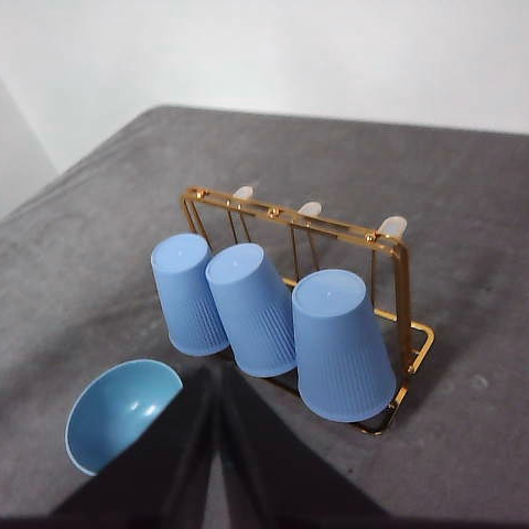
Q1. What would a ruler say the cups is, lengthwise?
[A] 6 centimetres
[B] 3 centimetres
[C] 26 centimetres
[D] 13 centimetres
A1. [D] 13 centimetres

Q2. Do you know how wide the cups is?
[A] 5 centimetres
[B] 7 centimetres
A2. [B] 7 centimetres

Q3. Find the depth of the rack.
[A] 92 centimetres
[B] 9 centimetres
[C] 19 centimetres
[D] 42 centimetres
A3. [D] 42 centimetres

Q4. what is distance of the bowl to the camera
[A] 12 centimetres
[B] 52 centimetres
[C] 25 centimetres
A4. [B] 52 centimetres

Q5. Estimate the camera's range to the cups.
[A] 22 centimetres
[B] 62 centimetres
[C] 37 centimetres
[D] 13 centimetres
A5. [C] 37 centimetres

